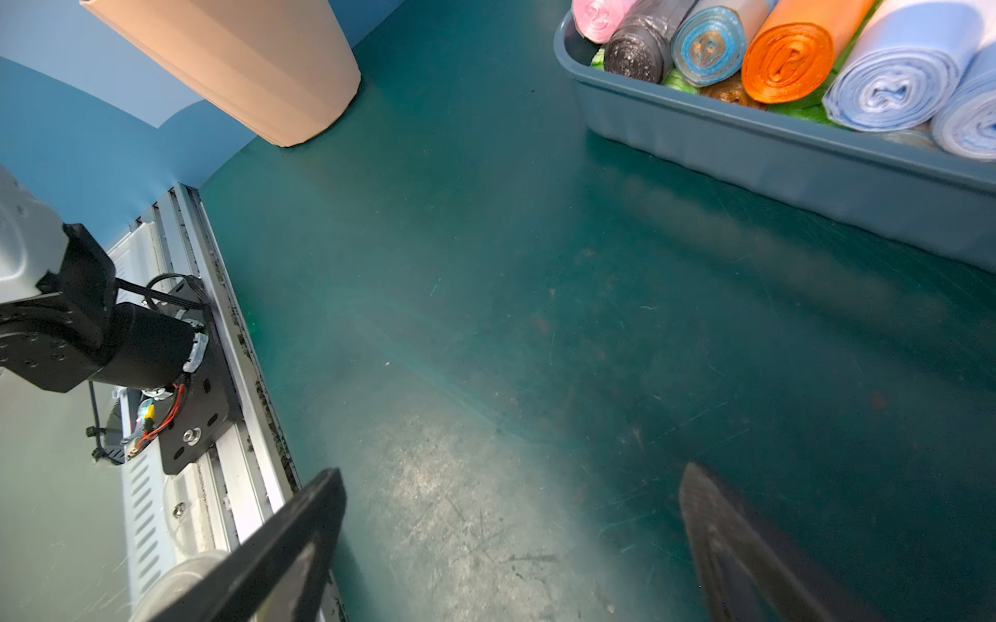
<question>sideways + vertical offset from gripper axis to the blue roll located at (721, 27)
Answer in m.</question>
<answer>right: 0.128 m, up: 0.130 m</answer>
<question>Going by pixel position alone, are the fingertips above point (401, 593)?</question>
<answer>yes</answer>
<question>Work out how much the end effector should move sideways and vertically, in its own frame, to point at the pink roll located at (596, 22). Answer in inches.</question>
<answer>right: 2.6 in, up: 5.6 in</answer>
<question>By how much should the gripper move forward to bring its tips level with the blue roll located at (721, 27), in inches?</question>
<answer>7.5 in</answer>
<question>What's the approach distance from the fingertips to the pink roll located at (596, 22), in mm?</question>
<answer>251 mm</answer>
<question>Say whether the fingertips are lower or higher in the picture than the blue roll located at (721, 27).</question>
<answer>lower</answer>
